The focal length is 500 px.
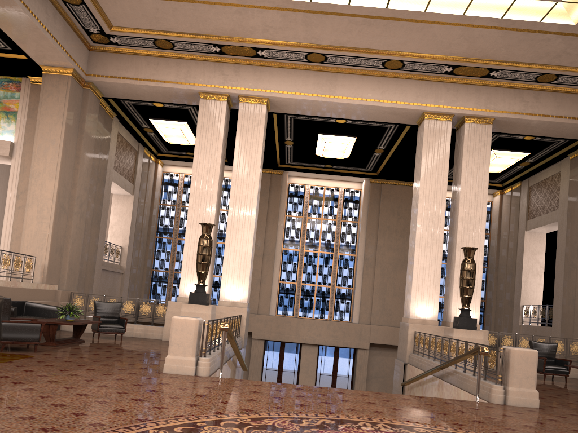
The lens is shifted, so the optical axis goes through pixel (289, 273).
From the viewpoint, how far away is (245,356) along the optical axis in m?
19.3

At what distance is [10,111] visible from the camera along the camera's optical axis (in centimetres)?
1280

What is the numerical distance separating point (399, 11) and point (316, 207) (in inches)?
403

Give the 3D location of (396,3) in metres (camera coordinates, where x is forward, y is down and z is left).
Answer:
(9.93, -5.39, -2.15)

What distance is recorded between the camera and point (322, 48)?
38.6ft

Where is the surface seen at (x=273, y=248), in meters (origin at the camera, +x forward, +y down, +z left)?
(19.26, -0.98, 0.60)

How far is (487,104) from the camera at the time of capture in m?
12.6

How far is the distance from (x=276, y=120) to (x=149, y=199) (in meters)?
6.98

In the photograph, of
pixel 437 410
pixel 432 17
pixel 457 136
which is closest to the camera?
pixel 437 410

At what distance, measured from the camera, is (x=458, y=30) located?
10633 mm

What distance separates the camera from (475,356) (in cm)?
805

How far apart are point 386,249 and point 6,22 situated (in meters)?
13.8

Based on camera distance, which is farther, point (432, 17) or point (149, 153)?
point (149, 153)

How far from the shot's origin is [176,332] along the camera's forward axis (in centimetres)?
708

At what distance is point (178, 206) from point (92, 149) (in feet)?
22.3

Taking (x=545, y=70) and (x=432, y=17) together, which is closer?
(x=432, y=17)

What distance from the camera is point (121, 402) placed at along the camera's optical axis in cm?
491

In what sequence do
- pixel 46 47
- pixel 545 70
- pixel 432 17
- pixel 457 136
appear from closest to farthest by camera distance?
pixel 432 17
pixel 46 47
pixel 545 70
pixel 457 136

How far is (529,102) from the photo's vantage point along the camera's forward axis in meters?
12.6

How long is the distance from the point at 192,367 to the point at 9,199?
8.63 metres

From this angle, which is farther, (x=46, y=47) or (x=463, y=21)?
(x=46, y=47)

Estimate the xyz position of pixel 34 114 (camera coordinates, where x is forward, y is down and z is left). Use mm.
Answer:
(12733, -4070, 6525)

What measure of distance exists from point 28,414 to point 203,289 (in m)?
7.01
